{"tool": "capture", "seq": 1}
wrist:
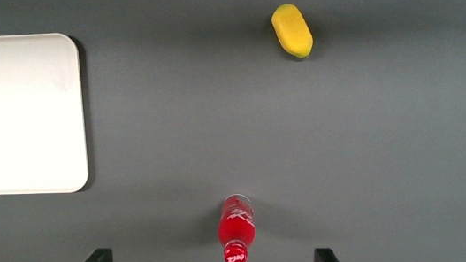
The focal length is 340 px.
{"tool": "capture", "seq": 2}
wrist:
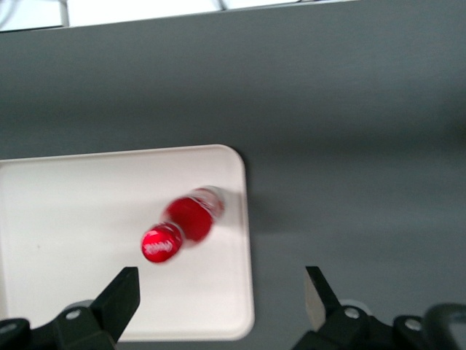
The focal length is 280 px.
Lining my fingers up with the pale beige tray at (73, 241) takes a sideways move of 228 millimeters left.
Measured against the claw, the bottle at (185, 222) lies left.
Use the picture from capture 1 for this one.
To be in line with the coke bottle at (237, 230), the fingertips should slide 16 millimeters right.
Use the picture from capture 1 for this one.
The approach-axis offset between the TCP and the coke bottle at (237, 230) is 282 millimeters.
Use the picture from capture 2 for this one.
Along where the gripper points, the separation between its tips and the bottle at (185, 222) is 90 millimeters.
